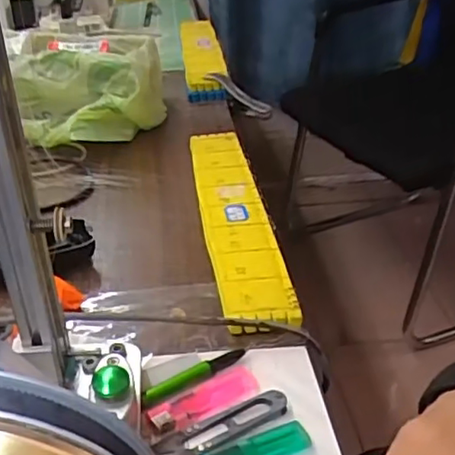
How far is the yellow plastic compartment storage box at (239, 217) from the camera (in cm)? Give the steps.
Opposite edges: (214, 133), (264, 321)
Real size ≈ 19.4 cm
Size in pixels = √((264 − 214)² + (321 − 133)²) = 195 px
Focal length ≈ 610 px
Distance = focal length × real size / size in pixels = 610 × 19.4 / 195 = 60.7 cm
